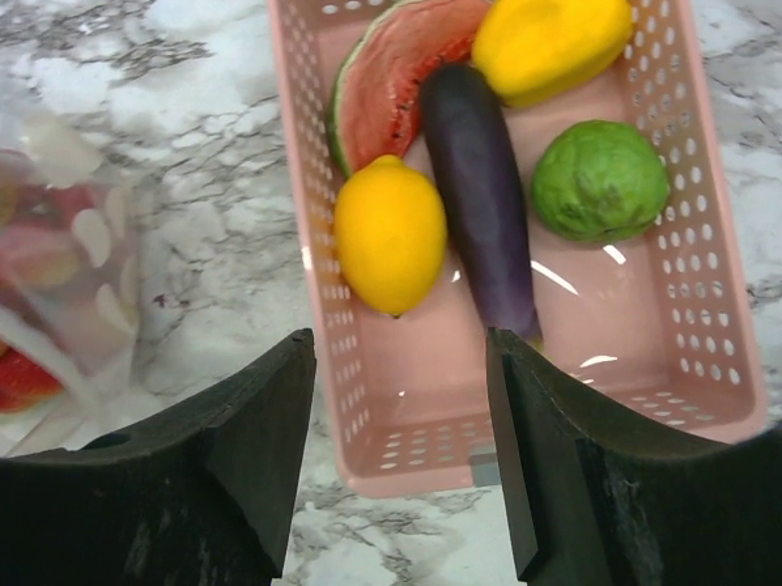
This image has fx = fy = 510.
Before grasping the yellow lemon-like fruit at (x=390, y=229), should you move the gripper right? no
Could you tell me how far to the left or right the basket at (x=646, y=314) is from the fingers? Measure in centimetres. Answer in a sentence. The side-to-side move that centers the gripper on the basket at (x=646, y=314) is 15.0 cm right.
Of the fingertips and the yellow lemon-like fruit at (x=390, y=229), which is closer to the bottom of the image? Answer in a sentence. The fingertips are closer to the bottom edge than the yellow lemon-like fruit at (x=390, y=229).
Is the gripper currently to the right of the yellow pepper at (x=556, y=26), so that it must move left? no
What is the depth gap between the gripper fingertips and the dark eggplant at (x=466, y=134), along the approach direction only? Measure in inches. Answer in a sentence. The dark eggplant at (x=466, y=134) lies ahead of the gripper tips, along the gripper axis, by 6.5 in.
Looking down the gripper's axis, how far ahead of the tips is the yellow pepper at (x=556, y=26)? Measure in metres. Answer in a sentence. Along the tool axis, the yellow pepper at (x=556, y=26) sits beyond the tool tip by 0.197 m.
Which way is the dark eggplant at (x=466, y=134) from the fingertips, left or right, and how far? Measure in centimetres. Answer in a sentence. In the left-right direction, the dark eggplant at (x=466, y=134) is displaced from the claw by 3.1 cm right.
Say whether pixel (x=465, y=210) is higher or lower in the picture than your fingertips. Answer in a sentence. In the picture, pixel (x=465, y=210) appears higher than the fingertips.
